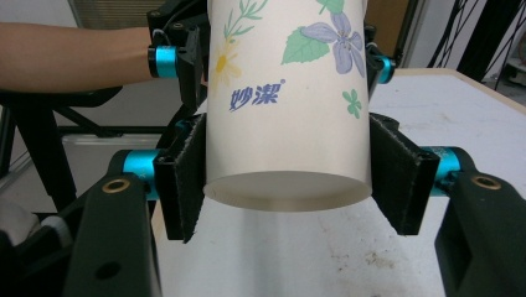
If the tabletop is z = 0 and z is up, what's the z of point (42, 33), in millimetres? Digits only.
120
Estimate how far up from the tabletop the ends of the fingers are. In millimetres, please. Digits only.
121
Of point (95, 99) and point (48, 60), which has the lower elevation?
point (95, 99)
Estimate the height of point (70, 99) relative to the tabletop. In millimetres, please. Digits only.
27
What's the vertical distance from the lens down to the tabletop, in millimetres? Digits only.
193
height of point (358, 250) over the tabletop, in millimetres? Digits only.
0
